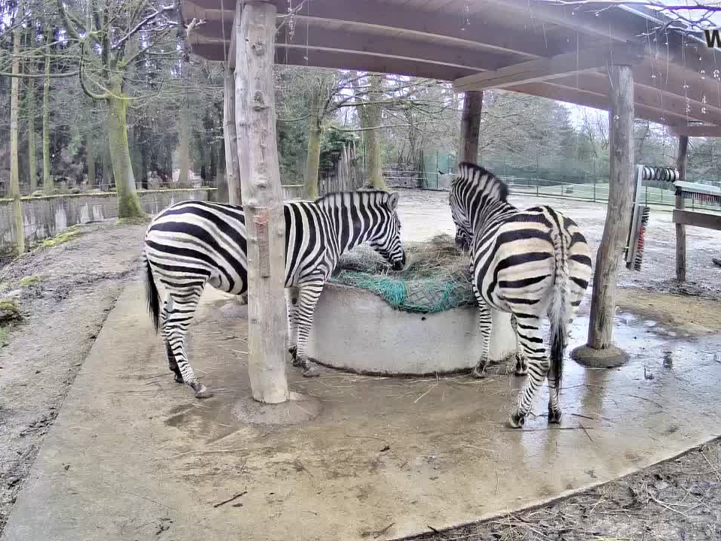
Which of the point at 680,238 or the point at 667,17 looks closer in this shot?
the point at 667,17

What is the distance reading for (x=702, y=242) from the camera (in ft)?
46.4

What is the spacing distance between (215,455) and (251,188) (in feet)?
6.59

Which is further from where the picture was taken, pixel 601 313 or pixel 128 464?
pixel 601 313

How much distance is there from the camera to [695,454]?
4062 millimetres

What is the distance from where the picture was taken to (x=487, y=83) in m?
7.42

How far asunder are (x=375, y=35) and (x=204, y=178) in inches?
963

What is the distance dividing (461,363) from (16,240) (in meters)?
13.0

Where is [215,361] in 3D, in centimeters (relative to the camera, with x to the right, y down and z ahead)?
(-153, 96, 605)

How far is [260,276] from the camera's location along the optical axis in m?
4.60

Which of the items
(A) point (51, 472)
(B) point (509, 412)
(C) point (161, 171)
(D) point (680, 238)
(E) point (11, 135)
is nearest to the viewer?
(A) point (51, 472)

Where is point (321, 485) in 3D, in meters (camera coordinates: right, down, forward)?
(-0.25, 1.37, 3.64)

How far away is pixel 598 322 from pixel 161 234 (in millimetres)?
4448

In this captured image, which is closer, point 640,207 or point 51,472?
point 51,472

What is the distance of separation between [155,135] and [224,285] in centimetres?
2585

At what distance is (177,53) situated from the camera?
15.3 metres

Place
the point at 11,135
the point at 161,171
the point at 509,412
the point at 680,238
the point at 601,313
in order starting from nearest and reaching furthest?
the point at 509,412 < the point at 601,313 < the point at 680,238 < the point at 11,135 < the point at 161,171

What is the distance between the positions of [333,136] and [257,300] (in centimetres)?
1748

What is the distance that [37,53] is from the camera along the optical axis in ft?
49.0

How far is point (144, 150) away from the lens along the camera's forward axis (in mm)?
30019

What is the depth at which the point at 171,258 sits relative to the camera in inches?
197

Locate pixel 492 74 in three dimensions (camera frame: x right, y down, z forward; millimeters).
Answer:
(1625, -2423, 7072)

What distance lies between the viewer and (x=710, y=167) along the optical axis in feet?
69.2
